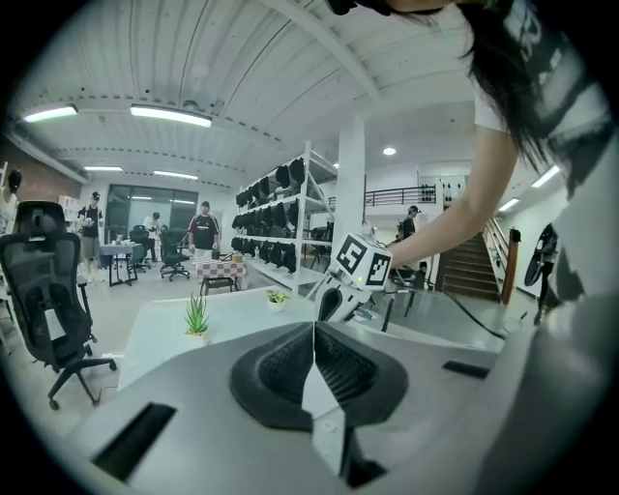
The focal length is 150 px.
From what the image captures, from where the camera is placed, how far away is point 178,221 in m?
3.998

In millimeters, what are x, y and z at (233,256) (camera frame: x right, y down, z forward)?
(-1108, 113, 1958)

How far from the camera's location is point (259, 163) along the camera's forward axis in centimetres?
344.6

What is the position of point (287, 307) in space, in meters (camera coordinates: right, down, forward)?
(-0.091, 0.237, 0.556)

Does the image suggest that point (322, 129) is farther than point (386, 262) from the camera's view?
Yes

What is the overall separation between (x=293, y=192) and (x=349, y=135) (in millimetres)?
997

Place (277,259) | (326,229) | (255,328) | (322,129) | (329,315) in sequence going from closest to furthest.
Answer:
1. (329,315)
2. (255,328)
3. (277,259)
4. (326,229)
5. (322,129)

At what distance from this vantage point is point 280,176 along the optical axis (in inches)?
58.16

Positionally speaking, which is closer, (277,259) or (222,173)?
(277,259)

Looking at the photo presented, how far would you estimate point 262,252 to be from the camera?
5.571 ft

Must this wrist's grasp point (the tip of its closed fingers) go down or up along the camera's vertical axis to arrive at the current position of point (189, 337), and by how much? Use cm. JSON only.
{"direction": "down", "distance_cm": 15.0}

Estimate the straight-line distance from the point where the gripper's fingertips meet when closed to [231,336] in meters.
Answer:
0.369

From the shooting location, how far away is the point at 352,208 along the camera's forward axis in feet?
5.033

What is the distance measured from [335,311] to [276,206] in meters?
1.468

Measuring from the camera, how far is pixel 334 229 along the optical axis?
1.629m

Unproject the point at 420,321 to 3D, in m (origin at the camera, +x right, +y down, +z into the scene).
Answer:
(1.286, 0.854, 1.369)

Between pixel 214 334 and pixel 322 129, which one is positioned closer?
pixel 214 334

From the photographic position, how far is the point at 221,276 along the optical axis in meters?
1.733

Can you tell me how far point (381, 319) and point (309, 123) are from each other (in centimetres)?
288.1

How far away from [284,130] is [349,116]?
1.238 metres

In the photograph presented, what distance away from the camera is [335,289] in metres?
0.272

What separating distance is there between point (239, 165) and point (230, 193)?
1.652 metres

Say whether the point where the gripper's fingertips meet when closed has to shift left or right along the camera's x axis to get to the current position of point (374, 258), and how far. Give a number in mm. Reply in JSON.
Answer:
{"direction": "right", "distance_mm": 85}

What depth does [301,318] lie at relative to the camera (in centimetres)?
48.5

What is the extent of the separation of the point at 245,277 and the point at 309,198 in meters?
1.433

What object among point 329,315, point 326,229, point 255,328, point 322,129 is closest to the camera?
point 329,315

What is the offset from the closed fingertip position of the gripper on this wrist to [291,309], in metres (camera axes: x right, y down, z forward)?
(-0.082, 0.187, 0.435)
